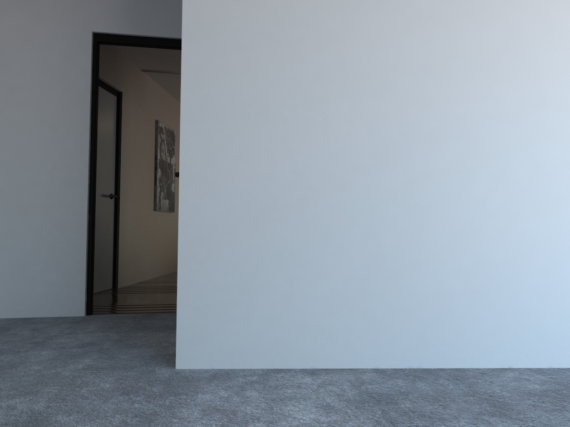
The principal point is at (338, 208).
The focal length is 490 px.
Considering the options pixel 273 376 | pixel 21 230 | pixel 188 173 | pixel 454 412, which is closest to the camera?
pixel 454 412

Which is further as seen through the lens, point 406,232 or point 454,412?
point 406,232

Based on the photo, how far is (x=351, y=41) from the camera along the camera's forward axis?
7.61 feet

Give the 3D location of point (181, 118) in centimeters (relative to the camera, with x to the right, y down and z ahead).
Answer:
(-73, -42, 228)

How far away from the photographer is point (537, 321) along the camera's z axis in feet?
7.53

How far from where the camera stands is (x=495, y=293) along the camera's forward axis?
7.52 feet

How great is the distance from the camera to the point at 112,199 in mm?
5124

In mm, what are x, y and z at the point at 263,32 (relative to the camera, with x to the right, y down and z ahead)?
(-357, -831, 2308)

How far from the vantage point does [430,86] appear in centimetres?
232

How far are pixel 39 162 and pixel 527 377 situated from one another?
345 centimetres

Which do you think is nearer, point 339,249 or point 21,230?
point 339,249

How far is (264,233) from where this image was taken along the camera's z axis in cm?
227

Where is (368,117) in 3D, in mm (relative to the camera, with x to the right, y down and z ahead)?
(139, -432, 2308)

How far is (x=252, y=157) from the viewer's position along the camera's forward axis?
2.28 metres

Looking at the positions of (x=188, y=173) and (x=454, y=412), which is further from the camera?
(x=188, y=173)

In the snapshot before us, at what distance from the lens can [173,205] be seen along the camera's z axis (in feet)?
22.7

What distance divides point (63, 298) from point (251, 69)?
7.79 ft

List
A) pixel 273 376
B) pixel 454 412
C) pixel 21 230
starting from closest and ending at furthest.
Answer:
pixel 454 412
pixel 273 376
pixel 21 230

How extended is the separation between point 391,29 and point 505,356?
1.63 meters

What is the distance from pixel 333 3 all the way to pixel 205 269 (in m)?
1.39

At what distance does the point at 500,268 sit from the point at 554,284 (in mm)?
267

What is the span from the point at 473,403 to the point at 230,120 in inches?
62.4

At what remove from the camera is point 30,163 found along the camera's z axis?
3.51m
